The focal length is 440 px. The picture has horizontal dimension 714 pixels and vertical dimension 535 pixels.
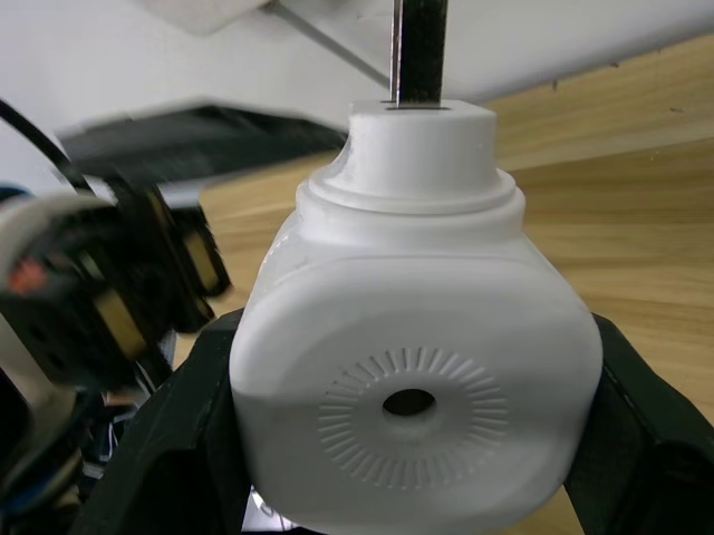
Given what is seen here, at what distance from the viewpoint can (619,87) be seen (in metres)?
0.249

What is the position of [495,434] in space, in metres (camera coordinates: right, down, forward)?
(0.022, 0.028, 0.070)

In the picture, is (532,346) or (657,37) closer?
(532,346)

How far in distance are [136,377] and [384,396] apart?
8.8 centimetres

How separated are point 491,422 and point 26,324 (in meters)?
0.114

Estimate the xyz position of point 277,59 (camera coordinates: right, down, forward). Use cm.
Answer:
(-5.6, -14.5, 30.8)

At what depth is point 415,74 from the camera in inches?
2.67

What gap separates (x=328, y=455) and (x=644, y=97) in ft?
0.870

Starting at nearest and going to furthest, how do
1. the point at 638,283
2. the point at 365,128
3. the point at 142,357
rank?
1. the point at 365,128
2. the point at 142,357
3. the point at 638,283

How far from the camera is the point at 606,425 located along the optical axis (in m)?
0.065

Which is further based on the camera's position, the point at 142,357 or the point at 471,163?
the point at 142,357

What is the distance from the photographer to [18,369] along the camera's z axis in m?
0.118

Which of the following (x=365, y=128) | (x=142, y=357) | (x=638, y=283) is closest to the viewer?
(x=365, y=128)

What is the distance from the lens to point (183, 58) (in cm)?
32.5

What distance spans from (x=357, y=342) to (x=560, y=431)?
0.037 meters

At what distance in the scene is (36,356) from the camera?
4.57 inches

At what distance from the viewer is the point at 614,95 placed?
250mm

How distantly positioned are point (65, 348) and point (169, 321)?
0.027m

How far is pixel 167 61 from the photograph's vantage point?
335mm

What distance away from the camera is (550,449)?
0.070 metres

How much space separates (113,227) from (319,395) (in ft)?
0.286

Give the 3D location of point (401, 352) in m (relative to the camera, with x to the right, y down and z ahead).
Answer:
(0.006, 0.013, 0.062)

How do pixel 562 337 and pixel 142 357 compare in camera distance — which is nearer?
pixel 562 337
